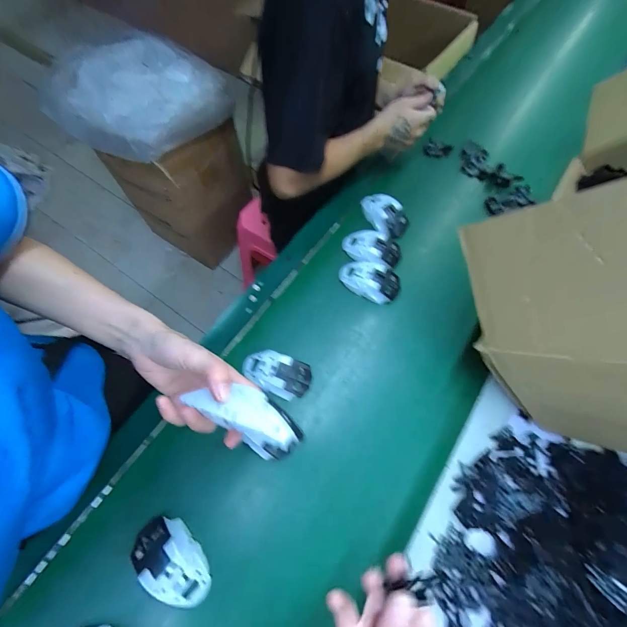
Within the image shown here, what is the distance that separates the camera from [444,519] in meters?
0.45

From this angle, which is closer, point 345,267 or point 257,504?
point 257,504

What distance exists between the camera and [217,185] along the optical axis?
3.616 feet

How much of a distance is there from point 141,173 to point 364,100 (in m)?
0.76

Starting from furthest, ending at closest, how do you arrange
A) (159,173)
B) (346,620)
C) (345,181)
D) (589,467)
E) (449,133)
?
1. (159,173)
2. (449,133)
3. (345,181)
4. (589,467)
5. (346,620)

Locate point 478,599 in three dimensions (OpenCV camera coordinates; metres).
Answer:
(0.220, 0.381, 0.400)

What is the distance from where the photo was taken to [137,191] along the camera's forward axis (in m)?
1.11

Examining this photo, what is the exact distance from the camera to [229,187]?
3.619 feet

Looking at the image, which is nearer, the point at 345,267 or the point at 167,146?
the point at 345,267

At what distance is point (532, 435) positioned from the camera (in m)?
0.49

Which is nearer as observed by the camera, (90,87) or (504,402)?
(504,402)

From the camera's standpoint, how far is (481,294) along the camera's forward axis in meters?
0.39

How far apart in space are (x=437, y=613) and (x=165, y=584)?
1.179ft

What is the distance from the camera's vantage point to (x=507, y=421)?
1.635 ft

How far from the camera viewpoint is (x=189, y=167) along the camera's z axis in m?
1.04

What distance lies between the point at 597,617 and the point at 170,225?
4.892 ft

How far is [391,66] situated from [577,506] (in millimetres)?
921

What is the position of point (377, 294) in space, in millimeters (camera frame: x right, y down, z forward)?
(122, -36, 575)

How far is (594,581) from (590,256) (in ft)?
1.40

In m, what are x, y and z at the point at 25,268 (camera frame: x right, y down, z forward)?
(-0.283, -0.044, 0.295)

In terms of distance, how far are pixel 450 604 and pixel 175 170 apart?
128.7cm

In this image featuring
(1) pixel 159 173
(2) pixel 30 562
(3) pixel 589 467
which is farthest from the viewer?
(1) pixel 159 173

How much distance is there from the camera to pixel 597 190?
27.0 cm
